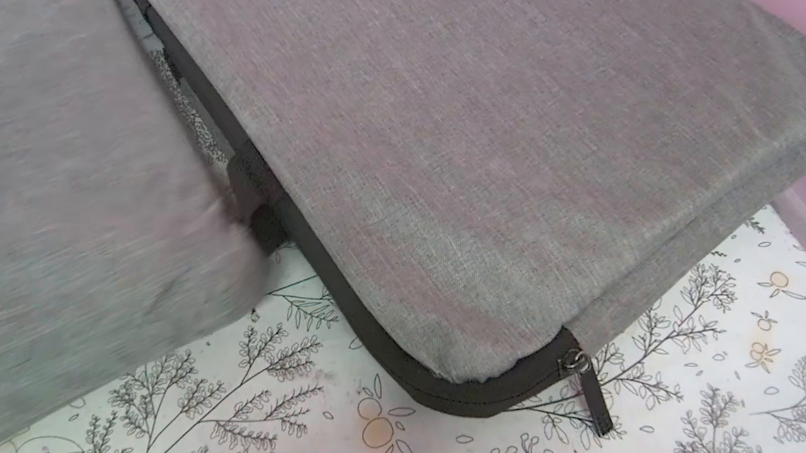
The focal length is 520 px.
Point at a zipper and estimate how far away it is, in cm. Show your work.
Position in the image: (575, 363)
Edge pixels: (569, 349), (603, 435)
Apparent span = sqrt((603 - 569)^2 + (435 - 349)^2) = 92 px
Actual span ≈ 4.0 cm
Distance from the camera = focal length * actual span / apparent span = 520 * 4.0 / 92 = 22.6 cm
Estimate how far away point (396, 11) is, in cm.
29.1
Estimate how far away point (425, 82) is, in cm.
26.4
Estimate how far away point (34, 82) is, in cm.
26.0
